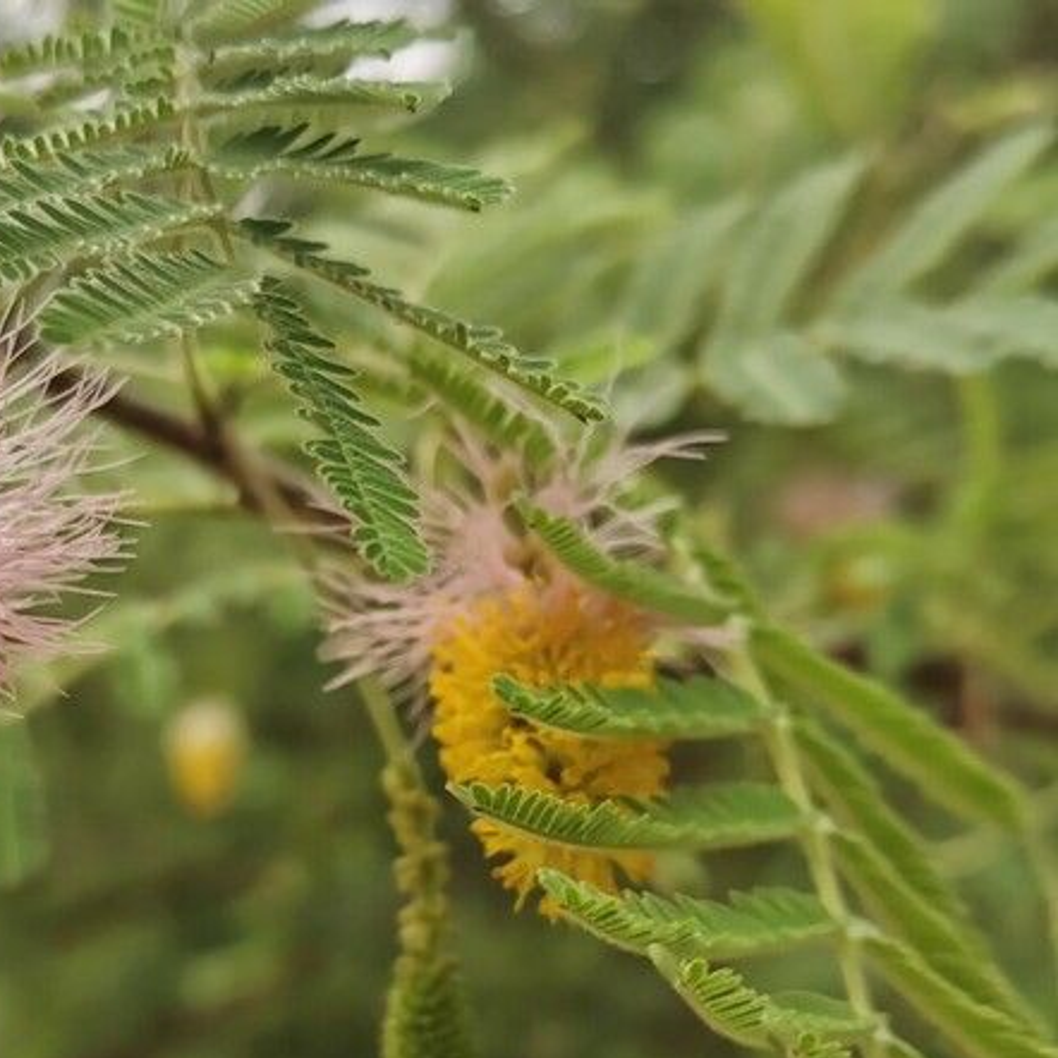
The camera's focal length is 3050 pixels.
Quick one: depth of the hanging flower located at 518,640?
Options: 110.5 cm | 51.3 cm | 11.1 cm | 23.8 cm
23.8 cm
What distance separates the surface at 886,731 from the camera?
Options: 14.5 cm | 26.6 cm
26.6 cm
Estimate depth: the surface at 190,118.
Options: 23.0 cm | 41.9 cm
23.0 cm
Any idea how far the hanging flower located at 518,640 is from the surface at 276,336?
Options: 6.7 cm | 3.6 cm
3.6 cm
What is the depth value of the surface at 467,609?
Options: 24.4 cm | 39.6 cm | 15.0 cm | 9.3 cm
24.4 cm
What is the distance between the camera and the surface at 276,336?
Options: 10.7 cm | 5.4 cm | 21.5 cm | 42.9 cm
21.5 cm
